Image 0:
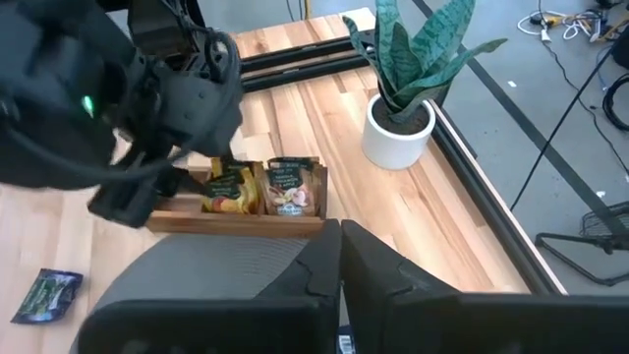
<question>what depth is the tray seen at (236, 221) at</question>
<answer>Roughly 39.5 centimetres from the viewpoint.</answer>
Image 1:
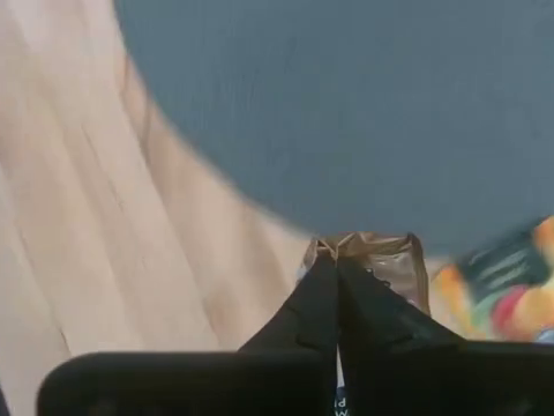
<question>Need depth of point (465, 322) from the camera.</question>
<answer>18.6 centimetres from the camera.</answer>
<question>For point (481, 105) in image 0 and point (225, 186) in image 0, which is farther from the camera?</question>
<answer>Point (481, 105) in image 0 is the more distant one.</answer>
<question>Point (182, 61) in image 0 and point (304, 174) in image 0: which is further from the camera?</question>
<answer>Point (182, 61) in image 0 is deeper.</answer>
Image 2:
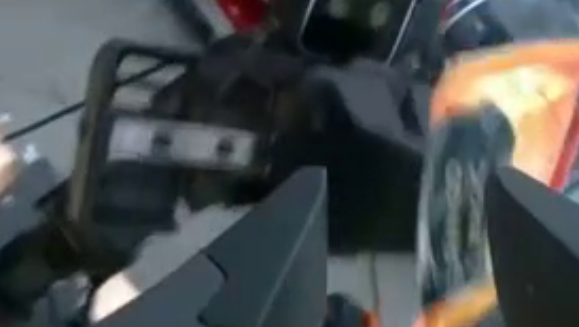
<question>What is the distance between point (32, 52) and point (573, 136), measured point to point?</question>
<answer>That's roughly 294.8 centimetres.</answer>
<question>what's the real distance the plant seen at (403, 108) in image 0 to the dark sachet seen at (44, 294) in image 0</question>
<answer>About 50.6 centimetres.</answer>
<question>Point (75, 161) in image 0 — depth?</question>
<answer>Depth: 16.6 centimetres.</answer>
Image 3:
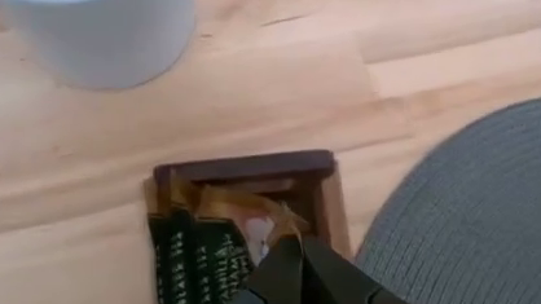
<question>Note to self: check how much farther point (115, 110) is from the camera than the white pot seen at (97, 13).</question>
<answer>Something like 5.5 centimetres.</answer>
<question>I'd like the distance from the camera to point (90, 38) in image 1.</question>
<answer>Point (90, 38) in image 1 sits about 24.1 centimetres away.</answer>
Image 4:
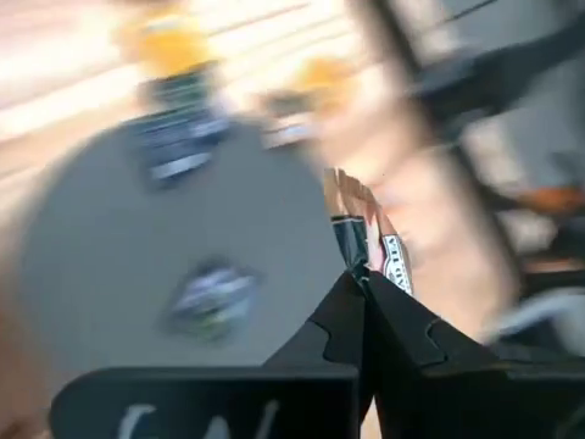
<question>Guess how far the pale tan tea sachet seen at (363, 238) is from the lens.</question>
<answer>Estimated at 10.6 centimetres.</answer>
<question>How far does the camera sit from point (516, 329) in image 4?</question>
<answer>It's 64.7 centimetres away.</answer>
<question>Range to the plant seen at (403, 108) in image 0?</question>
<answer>It's about 40.3 centimetres away.</answer>
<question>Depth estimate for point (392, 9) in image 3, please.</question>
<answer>Looks like 26.8 centimetres.</answer>
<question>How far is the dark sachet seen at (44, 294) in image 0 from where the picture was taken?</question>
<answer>39.2 centimetres, roughly.</answer>
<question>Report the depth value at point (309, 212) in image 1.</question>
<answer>Close to 20.8 centimetres.</answer>
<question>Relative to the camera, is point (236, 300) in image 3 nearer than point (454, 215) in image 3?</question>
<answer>Yes.</answer>
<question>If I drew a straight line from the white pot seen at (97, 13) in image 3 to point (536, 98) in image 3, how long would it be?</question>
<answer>Estimated: 24.7 centimetres.</answer>
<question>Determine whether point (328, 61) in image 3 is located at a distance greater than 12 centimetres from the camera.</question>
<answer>Yes.</answer>
